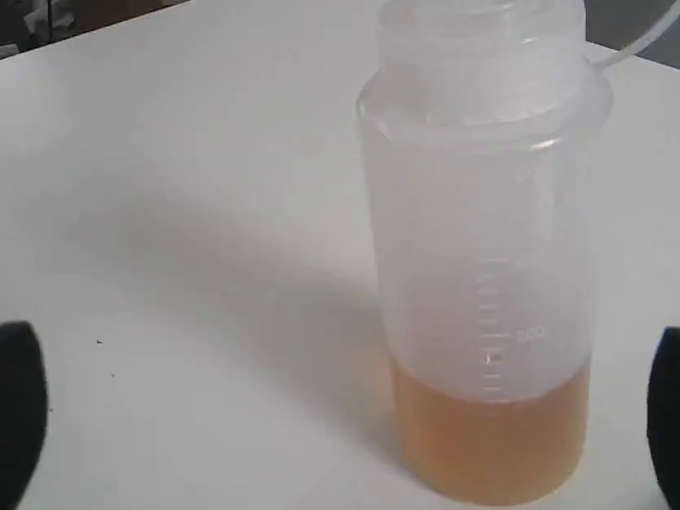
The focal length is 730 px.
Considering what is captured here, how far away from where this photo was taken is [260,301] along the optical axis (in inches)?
14.50

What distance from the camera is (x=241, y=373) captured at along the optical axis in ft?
1.077

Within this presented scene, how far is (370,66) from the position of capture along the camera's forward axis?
60.2 cm

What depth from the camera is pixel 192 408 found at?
31.3 cm

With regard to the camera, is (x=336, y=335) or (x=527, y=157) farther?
(x=336, y=335)

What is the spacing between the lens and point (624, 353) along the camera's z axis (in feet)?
1.057

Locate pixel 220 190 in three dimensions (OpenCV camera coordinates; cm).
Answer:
(-7.6, -4.1, 46.0)

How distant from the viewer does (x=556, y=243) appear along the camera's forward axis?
209 mm

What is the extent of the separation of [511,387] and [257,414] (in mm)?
121

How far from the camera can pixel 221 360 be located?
33.6 cm

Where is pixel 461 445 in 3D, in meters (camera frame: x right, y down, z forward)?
(0.041, 0.064, 0.249)

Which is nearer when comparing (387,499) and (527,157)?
(527,157)

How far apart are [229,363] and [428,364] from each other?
0.129 metres

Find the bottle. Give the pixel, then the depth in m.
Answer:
(482,274), 0.206 m

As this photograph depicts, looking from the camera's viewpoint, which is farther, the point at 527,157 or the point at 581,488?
the point at 581,488

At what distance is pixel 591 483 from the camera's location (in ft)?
0.889

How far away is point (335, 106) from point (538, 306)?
36.3cm

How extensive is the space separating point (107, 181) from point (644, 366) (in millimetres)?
342
